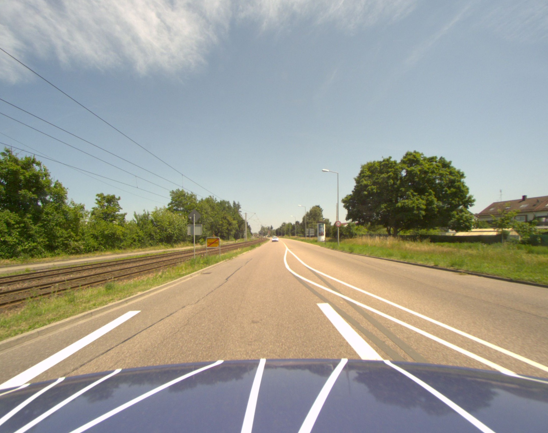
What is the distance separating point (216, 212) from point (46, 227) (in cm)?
4336

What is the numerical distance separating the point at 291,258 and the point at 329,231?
64601 millimetres

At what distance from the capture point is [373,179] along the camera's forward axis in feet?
138

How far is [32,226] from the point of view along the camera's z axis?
58.6 ft

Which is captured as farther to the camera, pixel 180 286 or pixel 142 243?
pixel 142 243

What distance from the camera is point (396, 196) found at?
36.7 meters

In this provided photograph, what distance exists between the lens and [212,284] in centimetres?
847

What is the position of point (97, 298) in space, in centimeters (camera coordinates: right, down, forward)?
(-502, 232, 641)

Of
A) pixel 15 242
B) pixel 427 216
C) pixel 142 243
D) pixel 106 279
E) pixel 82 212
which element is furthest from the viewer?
pixel 427 216

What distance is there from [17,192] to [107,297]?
62.4ft

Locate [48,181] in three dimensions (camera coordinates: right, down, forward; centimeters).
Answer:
(-1852, -279, 1924)

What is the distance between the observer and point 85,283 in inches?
377

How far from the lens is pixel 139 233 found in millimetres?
31917

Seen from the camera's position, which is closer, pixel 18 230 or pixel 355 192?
pixel 18 230

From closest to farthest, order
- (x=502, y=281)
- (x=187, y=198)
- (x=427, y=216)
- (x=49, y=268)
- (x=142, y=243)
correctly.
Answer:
(x=502, y=281) < (x=49, y=268) < (x=142, y=243) < (x=427, y=216) < (x=187, y=198)

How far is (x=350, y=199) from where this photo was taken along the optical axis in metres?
43.9

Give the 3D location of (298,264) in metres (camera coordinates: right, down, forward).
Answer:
(1.37, 2.79, 13.82)

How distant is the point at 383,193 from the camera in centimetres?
3770

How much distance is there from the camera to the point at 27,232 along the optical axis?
690 inches

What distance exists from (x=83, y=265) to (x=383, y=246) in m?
24.6

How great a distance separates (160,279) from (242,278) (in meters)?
3.26

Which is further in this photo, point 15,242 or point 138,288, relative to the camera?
point 15,242

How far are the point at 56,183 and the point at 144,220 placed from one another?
13.2 metres
